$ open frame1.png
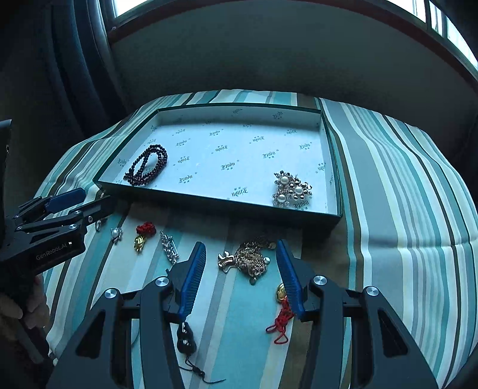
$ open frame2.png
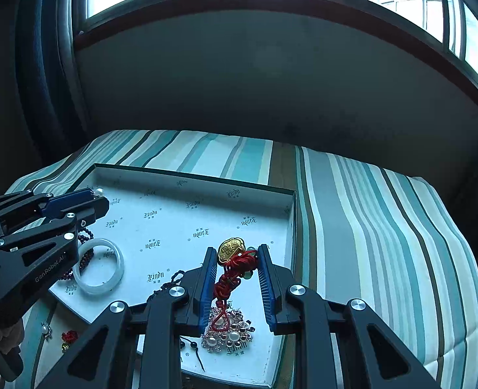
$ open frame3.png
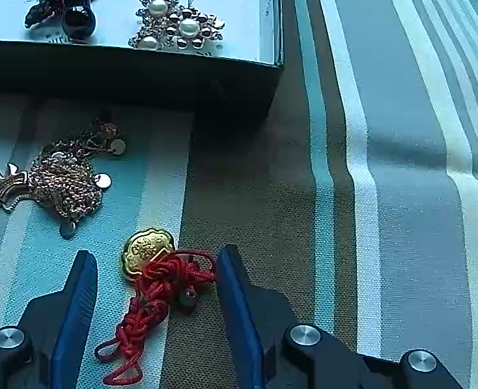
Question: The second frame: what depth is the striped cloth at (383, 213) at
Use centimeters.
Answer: About 28.3 cm

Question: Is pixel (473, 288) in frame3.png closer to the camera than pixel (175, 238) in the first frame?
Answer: Yes

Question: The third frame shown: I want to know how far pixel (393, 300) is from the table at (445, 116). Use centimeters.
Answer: About 10.7 cm

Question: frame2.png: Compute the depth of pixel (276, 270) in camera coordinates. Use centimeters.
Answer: About 9.1 cm

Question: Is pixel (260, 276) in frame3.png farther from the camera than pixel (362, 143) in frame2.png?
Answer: No

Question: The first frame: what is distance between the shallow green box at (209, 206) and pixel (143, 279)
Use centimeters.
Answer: About 10.7 cm

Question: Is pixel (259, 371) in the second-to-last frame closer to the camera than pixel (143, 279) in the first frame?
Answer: Yes

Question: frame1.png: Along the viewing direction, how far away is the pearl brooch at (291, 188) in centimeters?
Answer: About 19.6 cm

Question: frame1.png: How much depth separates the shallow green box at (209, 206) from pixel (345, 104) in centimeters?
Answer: About 21.2 cm

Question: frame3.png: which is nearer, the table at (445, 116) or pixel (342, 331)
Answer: Pixel (342, 331)

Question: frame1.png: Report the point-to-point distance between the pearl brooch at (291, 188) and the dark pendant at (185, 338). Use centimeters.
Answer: About 18.2 cm

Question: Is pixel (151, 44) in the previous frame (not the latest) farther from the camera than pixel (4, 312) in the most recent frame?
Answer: Yes

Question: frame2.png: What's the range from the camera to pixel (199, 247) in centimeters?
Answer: About 21.8 cm

